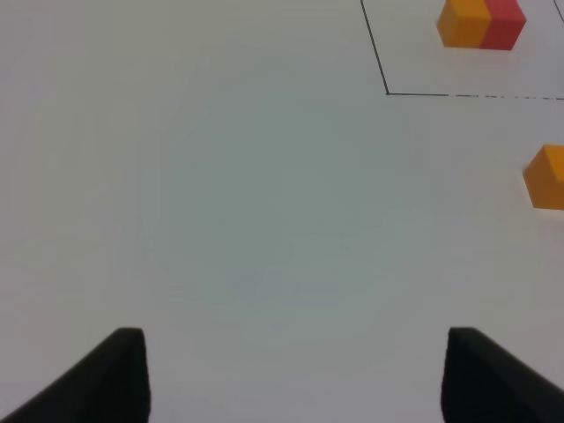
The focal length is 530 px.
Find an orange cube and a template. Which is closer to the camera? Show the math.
Orange cube: at (545, 176), depth ≈ 45.6 cm
Template: at (423, 70), depth ≈ 55.8 cm
Comparison: 45.6 < 55.8
Closer: orange cube
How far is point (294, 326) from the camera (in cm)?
36.6
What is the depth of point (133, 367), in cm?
10.9
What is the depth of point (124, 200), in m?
0.416
